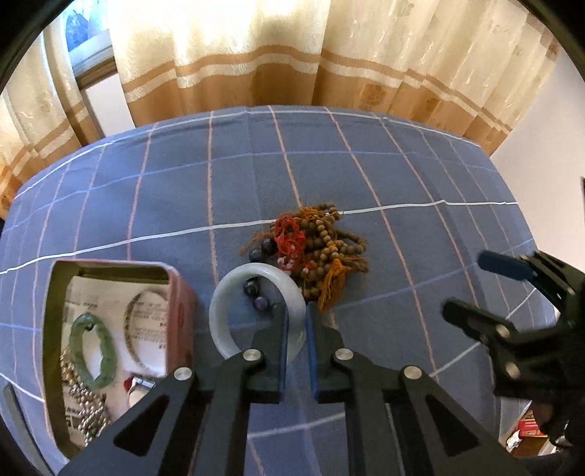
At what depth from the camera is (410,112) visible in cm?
74.2

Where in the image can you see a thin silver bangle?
(146, 322)

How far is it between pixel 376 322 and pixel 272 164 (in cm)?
19.6

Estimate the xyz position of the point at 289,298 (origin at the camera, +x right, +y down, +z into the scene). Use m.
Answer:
(-0.003, 0.026, 0.121)

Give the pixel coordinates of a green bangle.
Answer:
(93, 351)

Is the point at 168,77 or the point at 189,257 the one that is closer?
the point at 189,257

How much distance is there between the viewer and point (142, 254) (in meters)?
0.18

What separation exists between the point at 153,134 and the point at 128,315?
0.804 ft

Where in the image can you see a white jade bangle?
(234, 304)

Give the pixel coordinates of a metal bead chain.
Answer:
(85, 402)

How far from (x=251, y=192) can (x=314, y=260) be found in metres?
0.10

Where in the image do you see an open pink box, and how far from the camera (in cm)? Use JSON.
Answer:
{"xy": [182, 307], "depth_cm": 14.2}

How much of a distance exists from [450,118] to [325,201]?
1013 millimetres

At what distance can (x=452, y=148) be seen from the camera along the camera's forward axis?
33.5 centimetres

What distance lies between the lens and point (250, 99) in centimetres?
53.5

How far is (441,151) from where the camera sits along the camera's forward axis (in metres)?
0.32

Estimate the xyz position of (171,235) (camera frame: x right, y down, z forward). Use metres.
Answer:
(-0.117, -0.015, 0.190)

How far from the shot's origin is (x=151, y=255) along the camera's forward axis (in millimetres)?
180

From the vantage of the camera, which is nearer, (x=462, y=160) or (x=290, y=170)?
(x=290, y=170)

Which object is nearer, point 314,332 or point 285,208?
point 314,332

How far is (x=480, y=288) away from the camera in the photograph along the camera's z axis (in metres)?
0.21

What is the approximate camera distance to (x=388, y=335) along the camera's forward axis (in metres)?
0.18
